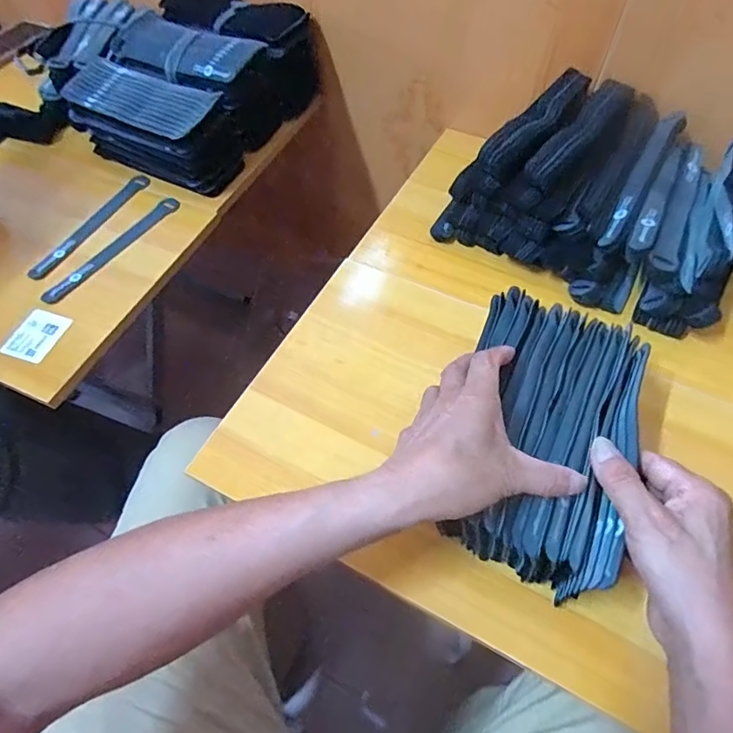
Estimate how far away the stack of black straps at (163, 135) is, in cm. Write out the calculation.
Edge pixels: (61, 91), (243, 157)
Real size ≈ 25.3 cm
Size in pixels = sqrt((243 - 61)^2 + (157 - 91)^2) = 194 px
Focal length ≈ 490 px
Distance = focal length * real size / size in pixels = 490 * 25.3 / 194 = 63.9 cm
